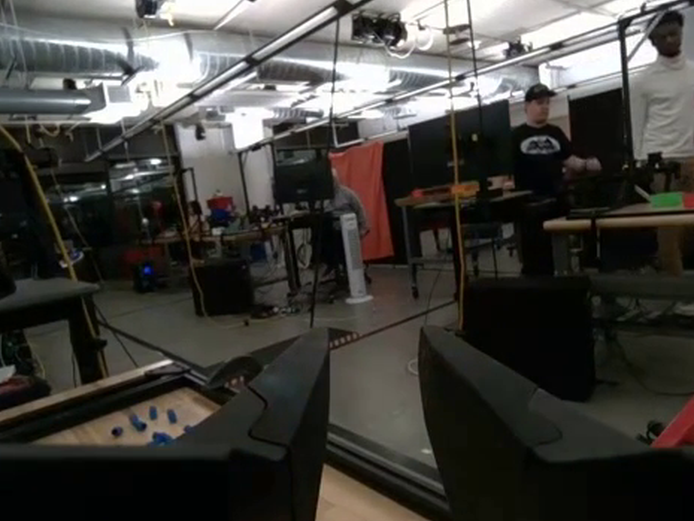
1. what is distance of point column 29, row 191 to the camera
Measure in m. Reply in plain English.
1.36 m from the camera.
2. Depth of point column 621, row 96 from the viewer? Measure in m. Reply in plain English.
I'd say 2.92 m.
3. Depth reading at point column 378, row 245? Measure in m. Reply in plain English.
Depth: 5.24 m.
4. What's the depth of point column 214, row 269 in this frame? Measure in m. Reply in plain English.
It's about 4.55 m away.
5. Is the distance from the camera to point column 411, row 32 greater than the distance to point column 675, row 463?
Yep.
